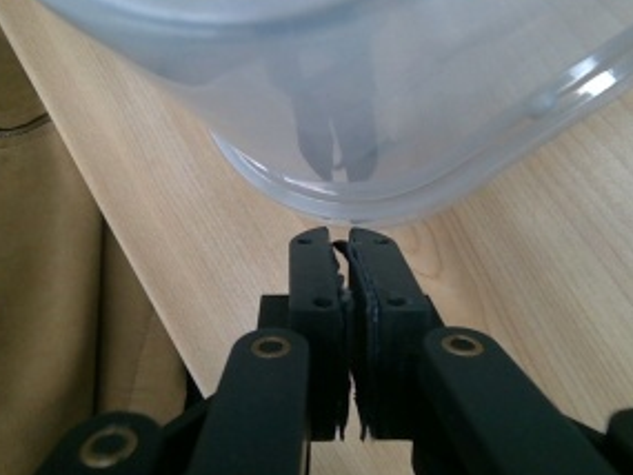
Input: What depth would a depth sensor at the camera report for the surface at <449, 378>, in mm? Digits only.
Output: 64
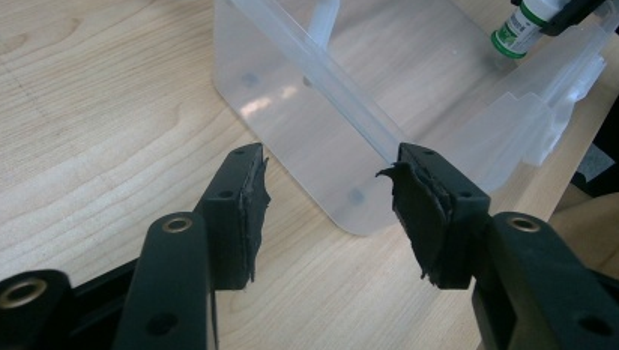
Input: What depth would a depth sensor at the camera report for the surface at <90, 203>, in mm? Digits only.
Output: 186
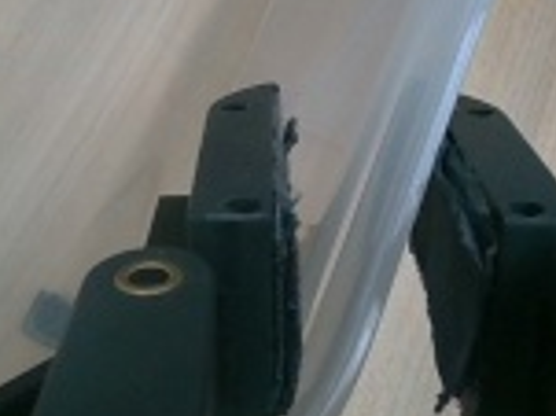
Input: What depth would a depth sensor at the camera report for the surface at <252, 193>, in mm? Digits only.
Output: 84
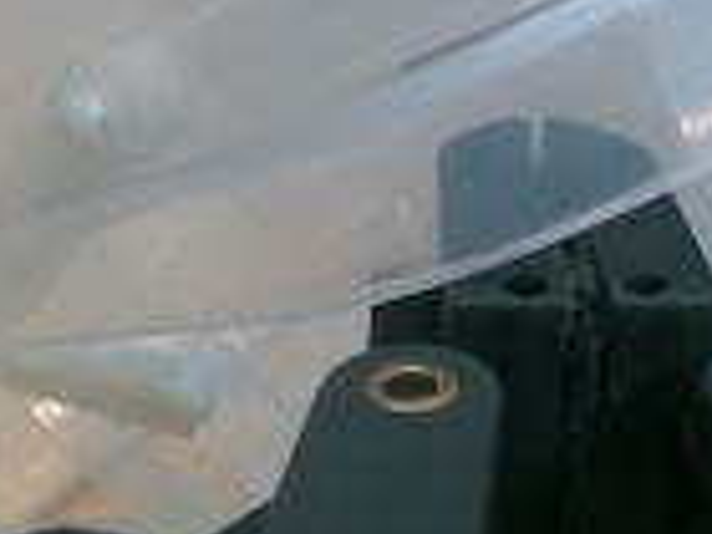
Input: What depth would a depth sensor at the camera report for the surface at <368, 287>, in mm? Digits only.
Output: 99
